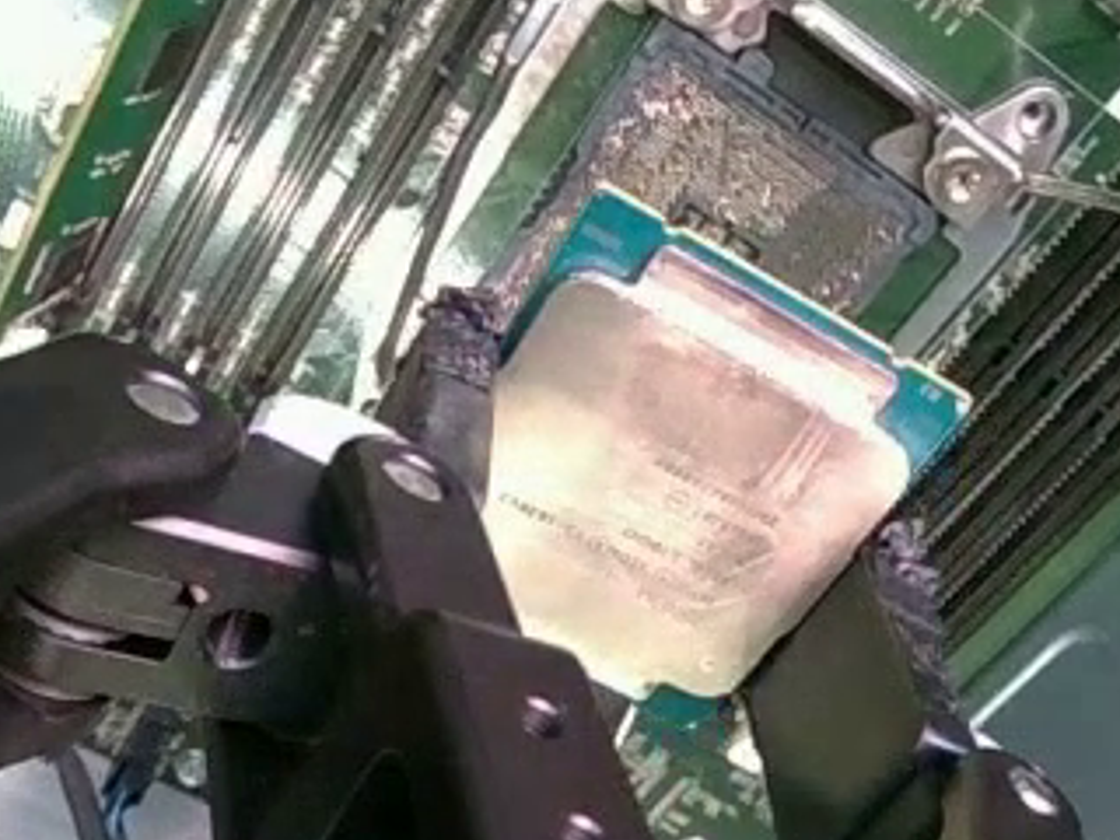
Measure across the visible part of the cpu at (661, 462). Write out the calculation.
Physical size ≈ 4.2 cm
Edges: (497, 364), (839, 569)
Size in the image = √((839 − 497)² + (569 − 364)²) = 399 px
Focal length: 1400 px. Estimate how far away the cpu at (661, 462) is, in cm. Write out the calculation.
Depth = focal length × physical size / size in the image = 1400 × 4.2 / 399 = 14.7 cm
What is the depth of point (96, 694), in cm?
10.1
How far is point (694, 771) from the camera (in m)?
0.27
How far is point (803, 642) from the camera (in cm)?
15.2
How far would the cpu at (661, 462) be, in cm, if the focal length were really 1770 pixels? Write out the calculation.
Depth = focal length × physical size / size in the image = 1770 × 4.2 / 399 = 18.6 cm
